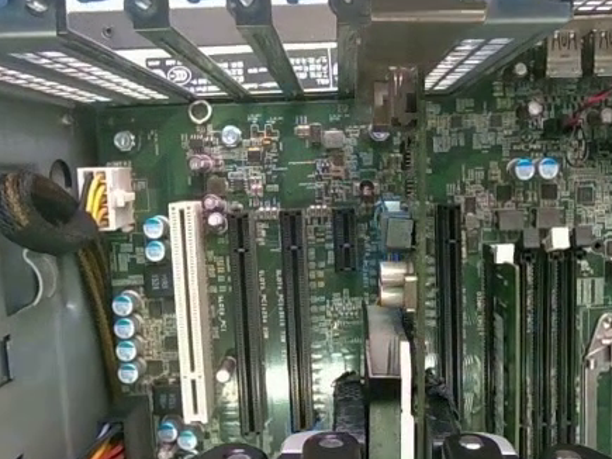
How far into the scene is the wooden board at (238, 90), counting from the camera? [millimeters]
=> no wooden board in this image
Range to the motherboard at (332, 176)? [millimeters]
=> approximately 220 mm
